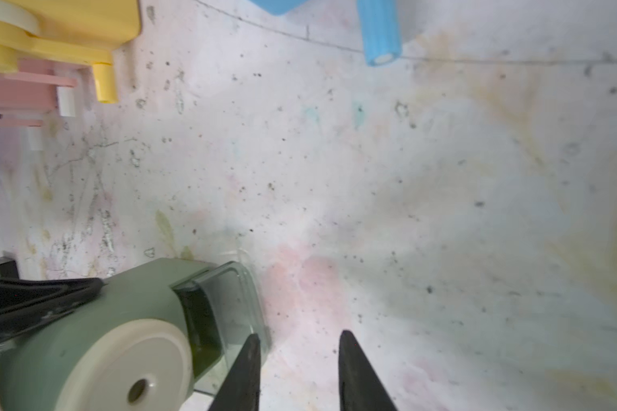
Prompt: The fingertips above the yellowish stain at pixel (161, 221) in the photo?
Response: No

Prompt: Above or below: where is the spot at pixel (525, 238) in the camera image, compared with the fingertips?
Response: Above

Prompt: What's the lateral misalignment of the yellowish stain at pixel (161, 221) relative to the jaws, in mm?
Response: Left: 93 mm

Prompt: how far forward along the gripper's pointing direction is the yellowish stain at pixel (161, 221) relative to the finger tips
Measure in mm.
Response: About 95 mm

